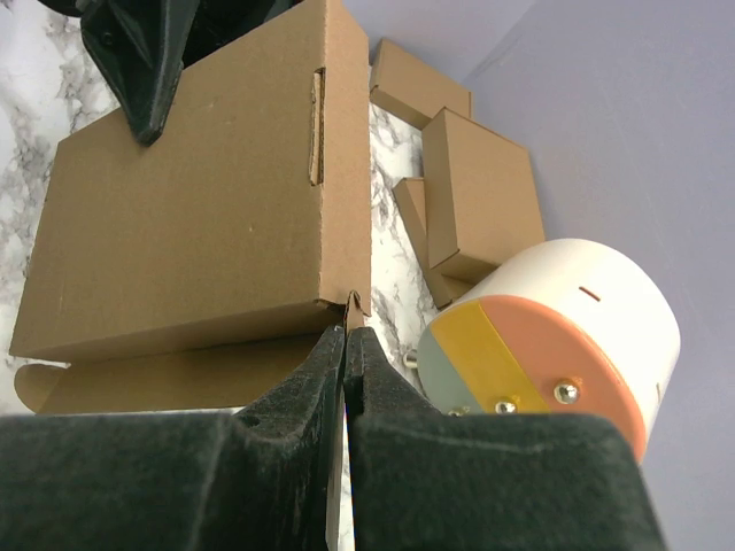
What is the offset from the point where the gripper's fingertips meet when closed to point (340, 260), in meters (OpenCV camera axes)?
(-0.003, -0.024, 0.008)

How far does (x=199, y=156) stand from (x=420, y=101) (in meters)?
0.654

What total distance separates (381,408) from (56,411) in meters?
0.233

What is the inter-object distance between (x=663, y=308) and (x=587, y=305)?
0.126 metres

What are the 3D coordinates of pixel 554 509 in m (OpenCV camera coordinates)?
(0.012, 0.016, 0.030)

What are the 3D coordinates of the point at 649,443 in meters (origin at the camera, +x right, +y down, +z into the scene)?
(0.358, 0.212, 0.572)

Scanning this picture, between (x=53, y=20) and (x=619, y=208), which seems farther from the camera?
(x=619, y=208)

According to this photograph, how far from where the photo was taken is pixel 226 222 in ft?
0.575

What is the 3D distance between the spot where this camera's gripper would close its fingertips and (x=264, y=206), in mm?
58

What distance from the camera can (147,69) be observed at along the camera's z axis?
217 millimetres

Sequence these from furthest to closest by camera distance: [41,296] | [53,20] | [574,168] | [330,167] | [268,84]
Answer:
[574,168] > [53,20] > [41,296] > [268,84] > [330,167]

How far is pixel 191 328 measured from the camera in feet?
0.582

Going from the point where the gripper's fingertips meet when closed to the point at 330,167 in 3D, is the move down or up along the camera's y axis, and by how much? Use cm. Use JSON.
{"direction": "up", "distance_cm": 5.8}

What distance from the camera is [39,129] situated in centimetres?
47.1

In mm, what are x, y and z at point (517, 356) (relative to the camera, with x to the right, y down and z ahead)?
(142, 76, 435)

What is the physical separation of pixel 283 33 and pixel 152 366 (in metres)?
0.160

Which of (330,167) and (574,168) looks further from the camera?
(574,168)

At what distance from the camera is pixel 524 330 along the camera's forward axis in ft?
1.372

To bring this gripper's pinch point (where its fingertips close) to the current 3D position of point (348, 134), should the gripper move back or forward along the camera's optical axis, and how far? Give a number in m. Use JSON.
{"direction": "forward", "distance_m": 0.027}

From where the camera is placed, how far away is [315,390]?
0.297ft

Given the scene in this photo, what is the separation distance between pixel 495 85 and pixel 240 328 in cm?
83.6

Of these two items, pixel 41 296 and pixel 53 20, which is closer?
pixel 41 296

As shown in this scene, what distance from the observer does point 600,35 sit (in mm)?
674

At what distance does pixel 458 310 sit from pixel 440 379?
0.106m

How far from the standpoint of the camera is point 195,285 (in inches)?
6.89

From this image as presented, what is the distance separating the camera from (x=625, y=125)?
0.631 m

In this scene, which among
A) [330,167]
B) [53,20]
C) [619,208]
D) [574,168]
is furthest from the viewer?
[574,168]
